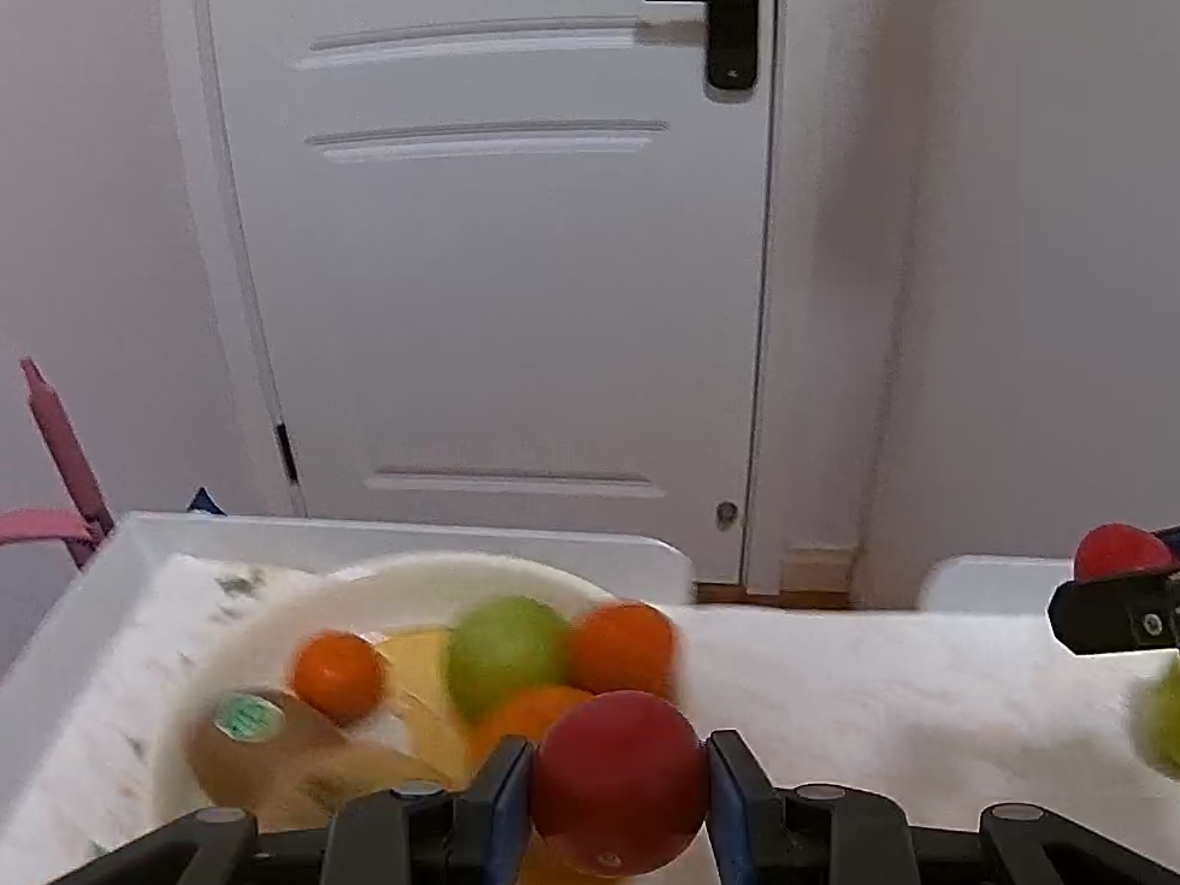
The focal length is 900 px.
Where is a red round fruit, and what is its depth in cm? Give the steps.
Position in the image: (620, 779)
Endpoints: (620, 692), (620, 878)
Apparent size = 878 - 692 = 186 px
True size ≈ 3.0 cm
Depth = focal length · true size / apparent size = 900 · 3.0 / 186 = 14.5 cm
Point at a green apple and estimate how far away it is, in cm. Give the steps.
Position in the image: (506, 653)
Endpoints: (445, 679), (568, 621)
Apparent size = √((568 - 445)² + (679 - 621)²) = 136 px
True size ≈ 4.8 cm
Depth = focal length · true size / apparent size = 900 · 4.8 / 136 = 31.8 cm
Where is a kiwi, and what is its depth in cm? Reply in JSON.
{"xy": [263, 737], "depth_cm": 28.2}
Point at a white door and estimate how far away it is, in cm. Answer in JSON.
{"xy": [515, 141], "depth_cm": 107.9}
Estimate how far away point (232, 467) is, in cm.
135.5
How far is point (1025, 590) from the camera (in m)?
0.369
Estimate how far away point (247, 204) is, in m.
1.143
